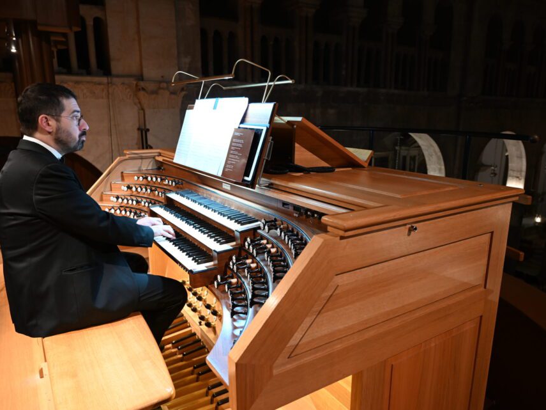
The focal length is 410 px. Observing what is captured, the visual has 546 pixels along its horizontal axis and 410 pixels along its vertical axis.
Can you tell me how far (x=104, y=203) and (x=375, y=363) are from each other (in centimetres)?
269

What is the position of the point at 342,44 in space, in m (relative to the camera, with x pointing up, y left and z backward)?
(3.20, -1.39, -8.11)

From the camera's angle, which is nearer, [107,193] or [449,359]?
[449,359]

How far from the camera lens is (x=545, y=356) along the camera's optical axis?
345cm

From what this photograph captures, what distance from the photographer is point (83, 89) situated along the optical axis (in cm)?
532

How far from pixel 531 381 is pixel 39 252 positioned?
4227 mm

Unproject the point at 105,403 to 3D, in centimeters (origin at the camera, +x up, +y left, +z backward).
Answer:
(-68, 57, -140)

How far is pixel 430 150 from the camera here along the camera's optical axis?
1011 cm

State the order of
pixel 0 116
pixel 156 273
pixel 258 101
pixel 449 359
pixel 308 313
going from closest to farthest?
1. pixel 308 313
2. pixel 449 359
3. pixel 156 273
4. pixel 0 116
5. pixel 258 101

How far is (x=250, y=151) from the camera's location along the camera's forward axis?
6.79 ft

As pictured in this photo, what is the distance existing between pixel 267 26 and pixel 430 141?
501cm

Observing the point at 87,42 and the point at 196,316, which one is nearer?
the point at 196,316

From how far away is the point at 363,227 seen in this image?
4.33 ft

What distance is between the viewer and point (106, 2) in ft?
17.5

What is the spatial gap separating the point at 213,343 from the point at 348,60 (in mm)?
7447

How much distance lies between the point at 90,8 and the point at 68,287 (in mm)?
4934

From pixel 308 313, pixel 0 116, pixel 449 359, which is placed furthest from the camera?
pixel 0 116

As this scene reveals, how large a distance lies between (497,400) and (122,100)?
5668mm

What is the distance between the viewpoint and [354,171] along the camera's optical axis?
2423 mm

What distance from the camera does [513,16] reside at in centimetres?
1068

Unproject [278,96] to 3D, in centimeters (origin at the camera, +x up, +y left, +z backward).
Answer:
(190, -9, -717)

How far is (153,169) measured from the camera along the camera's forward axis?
12.1ft

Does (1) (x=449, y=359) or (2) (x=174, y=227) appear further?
(2) (x=174, y=227)
